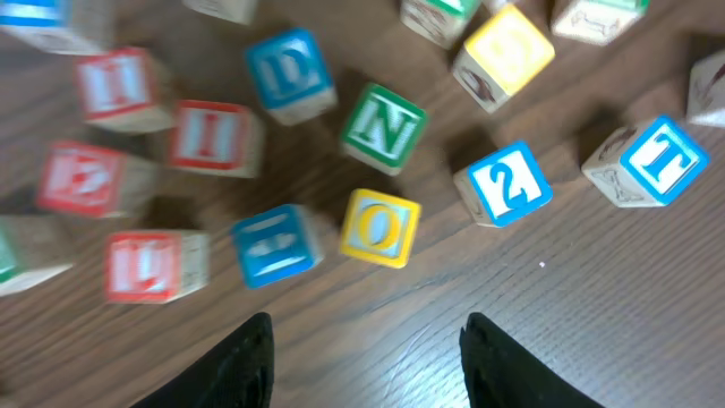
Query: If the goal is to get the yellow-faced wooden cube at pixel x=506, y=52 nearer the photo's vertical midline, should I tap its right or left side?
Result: Right.
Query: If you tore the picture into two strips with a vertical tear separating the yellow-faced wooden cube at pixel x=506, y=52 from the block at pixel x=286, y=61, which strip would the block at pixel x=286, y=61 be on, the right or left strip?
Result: Left.
